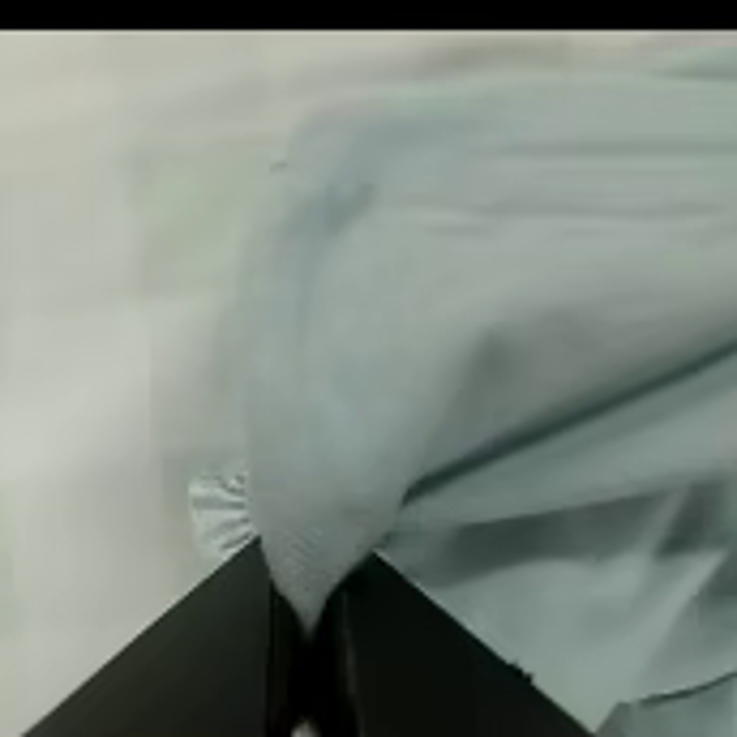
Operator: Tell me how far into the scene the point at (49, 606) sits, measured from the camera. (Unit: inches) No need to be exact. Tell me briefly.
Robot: The point at (49, 606) appears at a camera distance of 10 inches.
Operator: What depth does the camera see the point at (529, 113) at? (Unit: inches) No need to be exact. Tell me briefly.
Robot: The depth of the point at (529, 113) is 10 inches.
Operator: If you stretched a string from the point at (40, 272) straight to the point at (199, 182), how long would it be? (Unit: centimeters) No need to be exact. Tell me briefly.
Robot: As the crow flies, the point at (40, 272) to the point at (199, 182) is 5 centimeters.
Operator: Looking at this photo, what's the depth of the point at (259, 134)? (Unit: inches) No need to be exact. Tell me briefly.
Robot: Relative to the camera, the point at (259, 134) sits at a depth of 10 inches.
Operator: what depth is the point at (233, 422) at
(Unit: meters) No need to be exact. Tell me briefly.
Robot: Relative to the camera, the point at (233, 422) sits at a depth of 0.25 meters.
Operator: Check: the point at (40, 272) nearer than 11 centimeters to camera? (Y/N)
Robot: N
